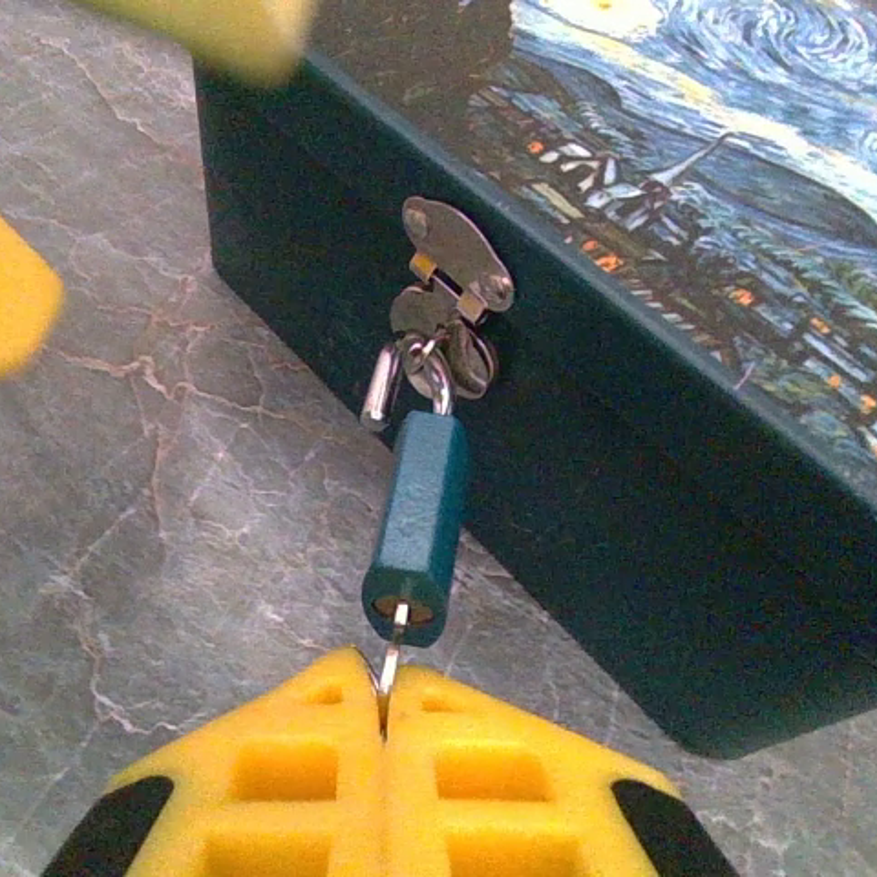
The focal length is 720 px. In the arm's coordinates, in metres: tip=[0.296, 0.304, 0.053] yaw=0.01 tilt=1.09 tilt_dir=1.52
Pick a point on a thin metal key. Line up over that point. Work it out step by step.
Thin metal key: pixel (390, 664)
Spot straight below the gripper: (370, 761)
Offset right in the image: about -0.001 m
Offset up in the image: about 0.002 m
Image right, in the arm's axes = (cos(yaw), sin(yaw)) = (cos(0.01), sin(0.01)) = (1.000, 0.010)
Image up, in the arm's axes = (-sin(yaw), cos(yaw)) = (-0.010, 1.000)
Move = offset right * image right + offset up * image up = -0.001 * (1.000, 0.010) + 0.002 * (-0.010, 1.000) = (-0.001, 0.002) m
New position = tip + move = (0.296, 0.304) + (-0.001, 0.002) = (0.295, 0.306) m
Distance to move = sqrt((-0.001)^2 + 0.002^2) = 0.002 m
Lined up before the move (within 0.02 m)? 0.002 < 0.02, so yes
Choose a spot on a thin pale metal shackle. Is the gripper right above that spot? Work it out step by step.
Thin pale metal shackle: pixel (382, 388)
Spot straight below the gripper: (370, 761)
Offset right in the image: about -0.003 m
Offset up in the image: about 0.041 m
Image right, in the arm's axes = (cos(yaw), sin(yaw)) = (cos(0.01), sin(0.01)) = (1.000, 0.010)
Image up, in the arm's axes = (-sin(yaw), cos(yaw)) = (-0.010, 1.000)
Move = offset right * image right + offset up * image up = -0.003 * (1.000, 0.010) + 0.041 * (-0.010, 1.000) = (-0.003, 0.041) m
New position = tip + move = (0.296, 0.304) + (-0.003, 0.041) = (0.293, 0.345) m
Distance to move = sqrt((-0.003)^2 + 0.041^2) = 0.041 m
Lined up (within 0.02 m)? 0.041 >= 0.02, so no
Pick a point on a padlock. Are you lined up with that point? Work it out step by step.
Padlock: pixel (417, 514)
Spot straight below the gripper: (370, 761)
Offset right in the image: about 0.001 m
Offset up in the image: about 0.017 m
Image right, in the arm's axes = (cos(yaw), sin(yaw)) = (cos(0.01), sin(0.01)) = (1.000, 0.010)
Image up, in the arm's axes = (-sin(yaw), cos(yaw)) = (-0.010, 1.000)
Move = offset right * image right + offset up * image up = 0.001 * (1.000, 0.010) + 0.017 * (-0.010, 1.000) = (0.001, 0.017) m
New position = tip + move = (0.296, 0.304) + (0.001, 0.017) = (0.297, 0.321) m
Distance to move = sqrt(0.001^2 + 0.017^2) = 0.017 m
Lined up (within 0.02 m)? 0.017 < 0.02, so yes
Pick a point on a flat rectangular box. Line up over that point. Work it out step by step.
Flat rectangular box: pixel (678, 475)
Spot straight below the gripper: (370, 761)
Offset right in the image: about 0.036 m
Offset up in the image: about 0.025 m
Image right, in the arm's axes = (cos(yaw), sin(yaw)) = (cos(0.01), sin(0.01)) = (1.000, 0.010)
Image up, in the arm's axes = (-sin(yaw), cos(yaw)) = (-0.010, 1.000)
Move = offset right * image right + offset up * image up = 0.036 * (1.000, 0.010) + 0.025 * (-0.010, 1.000) = (0.036, 0.025) m
New position = tip + move = (0.296, 0.304) + (0.036, 0.025) = (0.332, 0.329) m
Distance to move = sqrt(0.036^2 + 0.025^2) = 0.044 m
Lined up before the move (within 0.02 m)? 0.044 >= 0.02, so no
